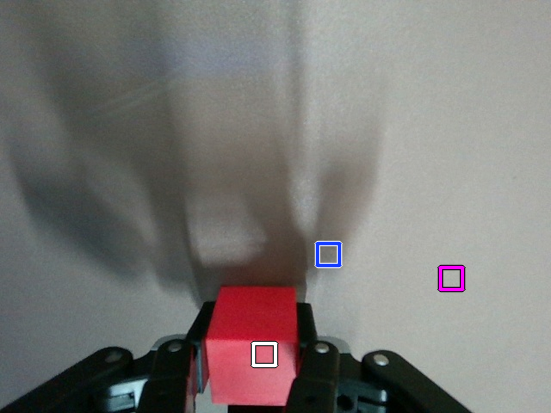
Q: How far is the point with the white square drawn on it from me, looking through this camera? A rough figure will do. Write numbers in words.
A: one hundred twenty-nine millimetres
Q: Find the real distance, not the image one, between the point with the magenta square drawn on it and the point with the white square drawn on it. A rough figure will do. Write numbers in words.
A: one hundred two millimetres
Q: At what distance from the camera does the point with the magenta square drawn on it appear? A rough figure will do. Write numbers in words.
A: one hundred sixty-six millimetres
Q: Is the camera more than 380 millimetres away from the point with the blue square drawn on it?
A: no
